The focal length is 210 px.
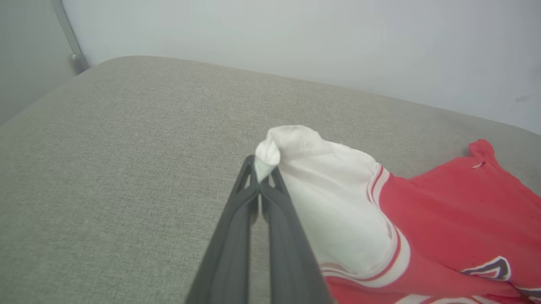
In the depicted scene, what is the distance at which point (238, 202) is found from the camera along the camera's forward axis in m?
0.07

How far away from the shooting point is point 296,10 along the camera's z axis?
0.53 metres

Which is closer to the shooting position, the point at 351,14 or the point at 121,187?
the point at 121,187

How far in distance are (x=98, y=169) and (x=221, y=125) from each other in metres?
0.15

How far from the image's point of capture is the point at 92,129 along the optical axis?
0.26 metres

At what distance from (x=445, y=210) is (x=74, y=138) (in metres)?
0.44

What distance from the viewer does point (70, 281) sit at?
0.15m

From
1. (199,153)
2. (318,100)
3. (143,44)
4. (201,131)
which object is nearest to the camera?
(199,153)

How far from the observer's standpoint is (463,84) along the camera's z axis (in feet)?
2.00

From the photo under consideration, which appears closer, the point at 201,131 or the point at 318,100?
the point at 201,131

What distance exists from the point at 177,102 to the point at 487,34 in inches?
30.70

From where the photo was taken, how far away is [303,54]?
60.2cm

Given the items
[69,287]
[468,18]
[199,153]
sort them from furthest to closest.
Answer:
[468,18]
[199,153]
[69,287]

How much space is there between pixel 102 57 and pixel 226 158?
2.369ft

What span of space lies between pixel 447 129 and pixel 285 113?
30.9cm

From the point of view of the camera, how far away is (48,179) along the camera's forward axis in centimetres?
20.4

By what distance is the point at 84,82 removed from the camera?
0.35 meters

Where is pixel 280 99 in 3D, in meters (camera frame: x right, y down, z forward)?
(0.020, -0.079, 0.368)

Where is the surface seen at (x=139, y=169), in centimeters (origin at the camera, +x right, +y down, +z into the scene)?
(-14.0, 2.8, 22.4)

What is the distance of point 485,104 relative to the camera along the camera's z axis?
0.64 meters

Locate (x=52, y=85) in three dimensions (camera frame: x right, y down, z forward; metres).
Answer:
(-0.647, -0.177, 0.594)

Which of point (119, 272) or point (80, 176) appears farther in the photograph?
point (80, 176)

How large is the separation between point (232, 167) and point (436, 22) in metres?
0.64
